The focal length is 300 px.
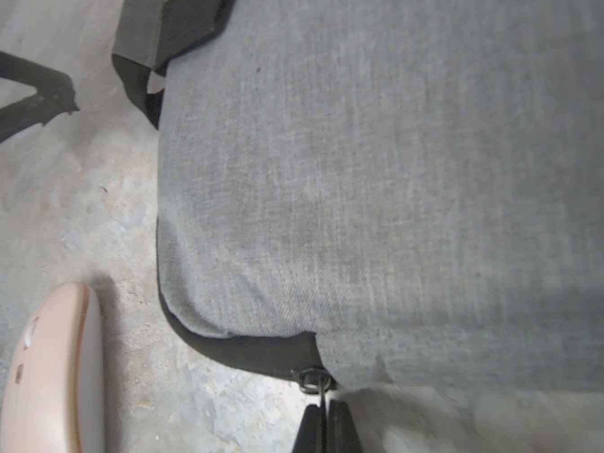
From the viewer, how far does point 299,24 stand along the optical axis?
0.097 metres

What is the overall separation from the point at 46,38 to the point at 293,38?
0.357 m

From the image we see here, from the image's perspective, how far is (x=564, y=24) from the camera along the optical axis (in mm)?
58

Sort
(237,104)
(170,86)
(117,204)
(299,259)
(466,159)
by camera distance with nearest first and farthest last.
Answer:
(466,159), (299,259), (237,104), (170,86), (117,204)

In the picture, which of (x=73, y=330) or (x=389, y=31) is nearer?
(x=389, y=31)

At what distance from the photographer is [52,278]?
21.6cm

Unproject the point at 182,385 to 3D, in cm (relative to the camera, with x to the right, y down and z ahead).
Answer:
(-5.2, 6.5, 13.7)

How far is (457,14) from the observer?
6.9 cm

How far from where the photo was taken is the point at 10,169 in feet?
0.972

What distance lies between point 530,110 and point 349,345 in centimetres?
6.8

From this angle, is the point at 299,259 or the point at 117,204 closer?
the point at 299,259

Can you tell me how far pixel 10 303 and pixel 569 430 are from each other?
12.83 inches

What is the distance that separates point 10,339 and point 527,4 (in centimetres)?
32.2

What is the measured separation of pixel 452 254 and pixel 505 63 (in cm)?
4.0

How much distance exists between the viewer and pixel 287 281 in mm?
90

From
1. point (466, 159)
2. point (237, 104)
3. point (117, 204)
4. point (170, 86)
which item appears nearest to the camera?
point (466, 159)

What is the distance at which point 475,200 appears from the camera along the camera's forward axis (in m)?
0.062

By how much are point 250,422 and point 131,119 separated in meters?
0.187

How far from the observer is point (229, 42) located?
0.118 meters

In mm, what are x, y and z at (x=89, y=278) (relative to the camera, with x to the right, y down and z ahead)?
(-126, 29, 193)

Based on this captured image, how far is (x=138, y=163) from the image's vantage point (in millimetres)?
193

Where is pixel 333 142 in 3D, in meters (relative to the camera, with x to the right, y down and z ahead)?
(0.009, -0.022, 0.083)

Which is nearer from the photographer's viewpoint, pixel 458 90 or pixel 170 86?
pixel 458 90
